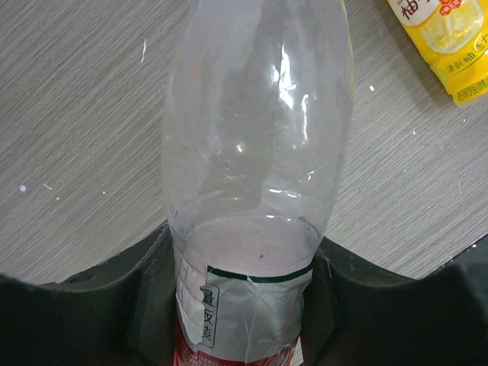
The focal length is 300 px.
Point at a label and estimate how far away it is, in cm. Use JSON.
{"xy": [252, 324], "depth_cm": 8.9}
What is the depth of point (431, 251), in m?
0.307
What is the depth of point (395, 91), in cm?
29.7
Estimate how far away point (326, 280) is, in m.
0.083
